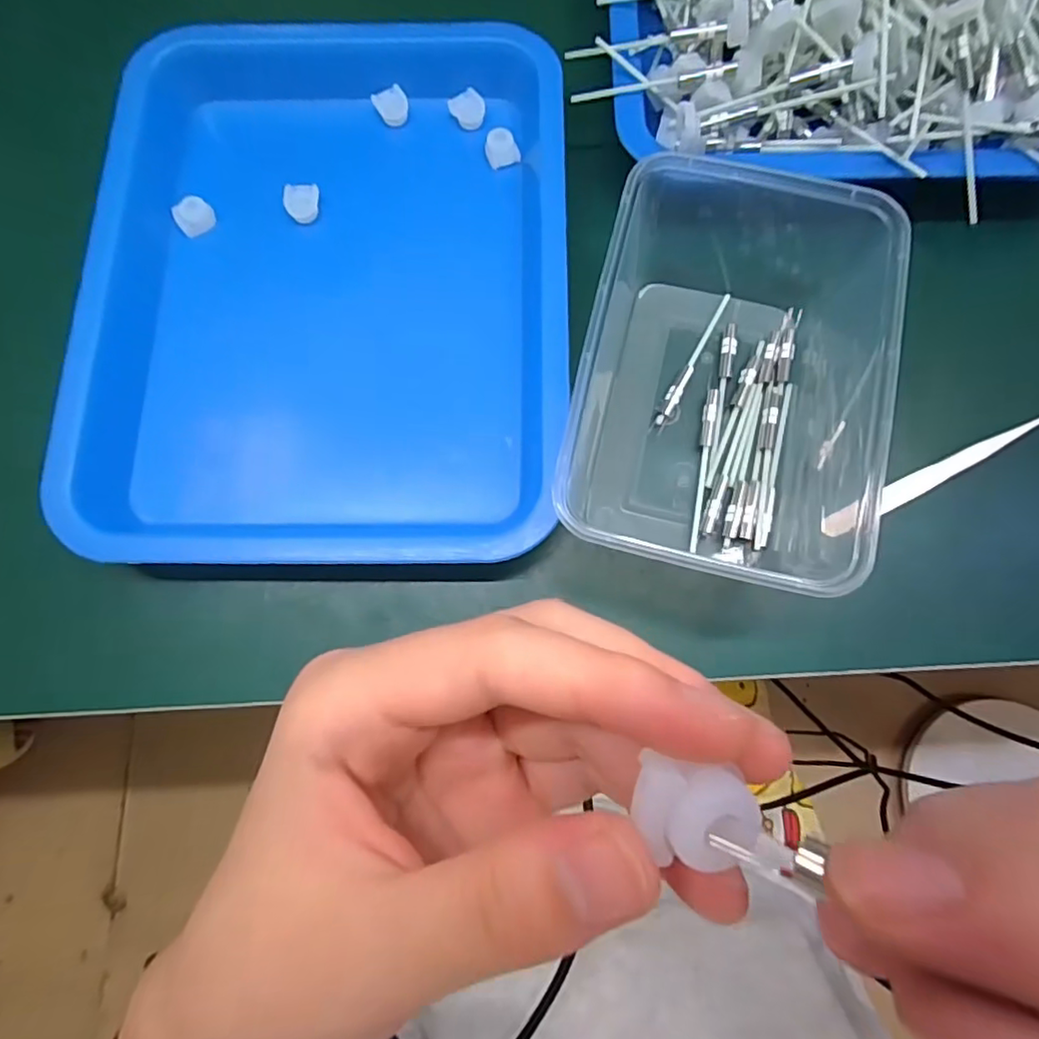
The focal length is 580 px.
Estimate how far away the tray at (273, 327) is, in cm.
30.1
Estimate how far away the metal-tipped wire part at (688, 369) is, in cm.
28.2
